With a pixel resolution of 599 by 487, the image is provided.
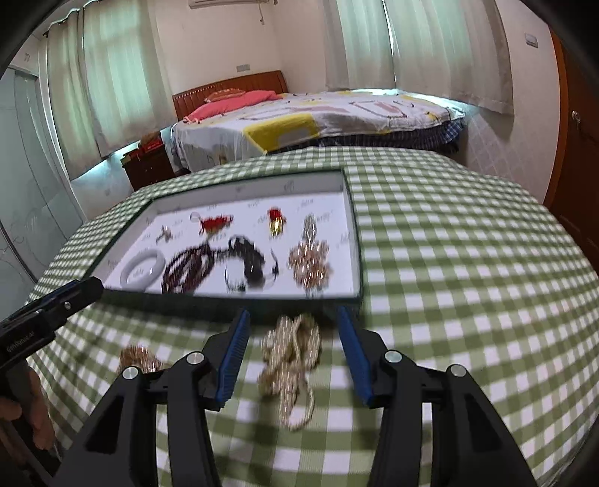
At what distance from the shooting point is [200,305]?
16.1 centimetres

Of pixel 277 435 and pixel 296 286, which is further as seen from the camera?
pixel 296 286

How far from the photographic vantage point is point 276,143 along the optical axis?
569 mm

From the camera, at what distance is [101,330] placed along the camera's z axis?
0.597 ft

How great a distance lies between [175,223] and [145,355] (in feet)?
0.728

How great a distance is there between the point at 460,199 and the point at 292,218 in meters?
0.245

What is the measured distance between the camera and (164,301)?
0.168m

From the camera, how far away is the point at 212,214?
0.314m

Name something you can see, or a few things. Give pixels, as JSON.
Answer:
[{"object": "gold chain", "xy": [290, 356]}]

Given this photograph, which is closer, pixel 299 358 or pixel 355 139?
pixel 299 358

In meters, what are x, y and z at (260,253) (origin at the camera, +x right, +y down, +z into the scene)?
(-0.031, -0.004, 0.222)

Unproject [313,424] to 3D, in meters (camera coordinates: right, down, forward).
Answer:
(0.012, 0.099, 0.109)

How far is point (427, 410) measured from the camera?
0.098m

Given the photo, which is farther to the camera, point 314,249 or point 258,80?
point 258,80

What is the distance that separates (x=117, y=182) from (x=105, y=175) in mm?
186

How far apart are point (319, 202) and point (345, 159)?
0.778 feet

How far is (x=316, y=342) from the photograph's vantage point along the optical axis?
14.1cm

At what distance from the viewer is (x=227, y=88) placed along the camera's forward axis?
78.30 inches
